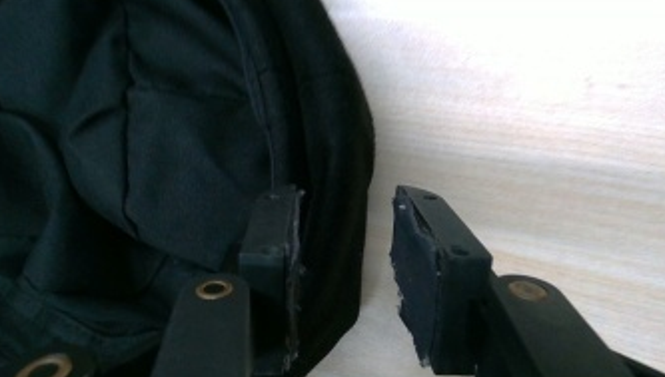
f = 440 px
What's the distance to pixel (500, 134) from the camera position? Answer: The camera is 0.163 m from pixel (500, 134).
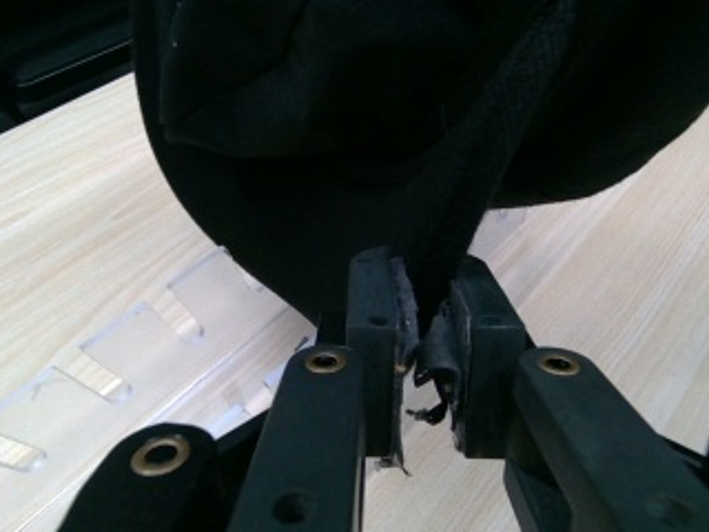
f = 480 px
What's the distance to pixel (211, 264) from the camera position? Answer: The camera is 0.215 m from pixel (211, 264).
